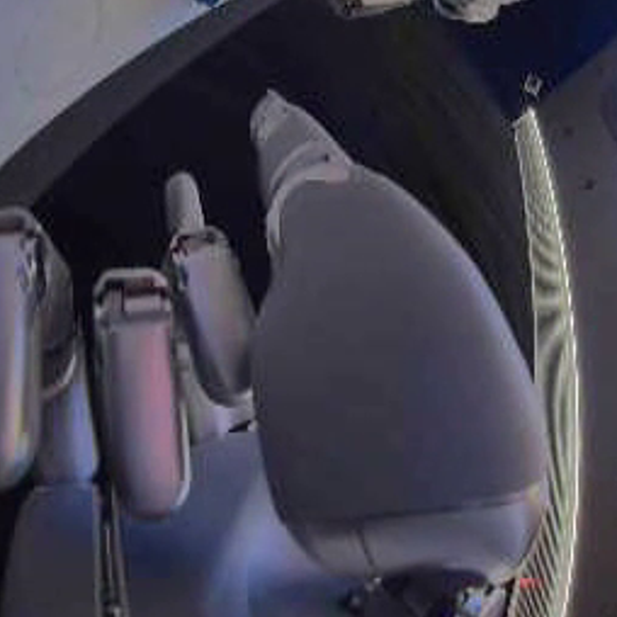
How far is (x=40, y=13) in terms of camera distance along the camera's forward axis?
9.8 cm

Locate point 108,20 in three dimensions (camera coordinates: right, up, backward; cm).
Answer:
(-13.0, 14.6, -15.0)

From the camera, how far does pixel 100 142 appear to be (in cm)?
26.3

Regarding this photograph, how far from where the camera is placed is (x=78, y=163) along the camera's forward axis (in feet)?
0.816

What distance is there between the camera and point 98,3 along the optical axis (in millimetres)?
132

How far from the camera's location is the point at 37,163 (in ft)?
0.656

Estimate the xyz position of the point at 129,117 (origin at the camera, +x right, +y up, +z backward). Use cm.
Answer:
(-19.0, 15.8, -28.7)

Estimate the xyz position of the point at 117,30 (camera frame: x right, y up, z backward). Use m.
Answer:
(-0.133, 0.152, -0.167)

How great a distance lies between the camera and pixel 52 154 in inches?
8.38

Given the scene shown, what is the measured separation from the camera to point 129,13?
0.165 meters

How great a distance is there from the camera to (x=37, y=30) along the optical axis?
105 mm

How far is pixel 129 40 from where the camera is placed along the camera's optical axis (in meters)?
0.188
